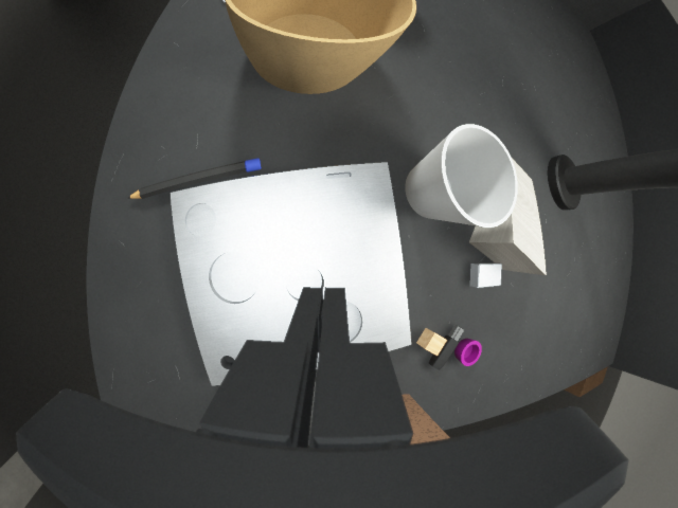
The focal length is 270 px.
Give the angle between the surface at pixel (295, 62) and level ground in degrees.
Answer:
82°
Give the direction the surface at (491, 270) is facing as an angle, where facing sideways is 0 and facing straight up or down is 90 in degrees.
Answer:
88°
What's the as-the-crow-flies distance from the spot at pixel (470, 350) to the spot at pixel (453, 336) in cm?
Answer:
4.4 cm
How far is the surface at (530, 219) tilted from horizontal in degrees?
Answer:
26°
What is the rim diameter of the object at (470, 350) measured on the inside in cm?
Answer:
2.4 cm
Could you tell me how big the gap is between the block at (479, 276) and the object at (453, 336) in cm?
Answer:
4.7 cm
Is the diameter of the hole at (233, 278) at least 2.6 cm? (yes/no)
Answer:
yes
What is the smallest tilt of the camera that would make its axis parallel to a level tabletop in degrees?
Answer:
77°
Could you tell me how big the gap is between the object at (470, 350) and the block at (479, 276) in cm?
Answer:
6.3 cm
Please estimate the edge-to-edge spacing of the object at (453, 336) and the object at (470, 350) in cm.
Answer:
0.8 cm
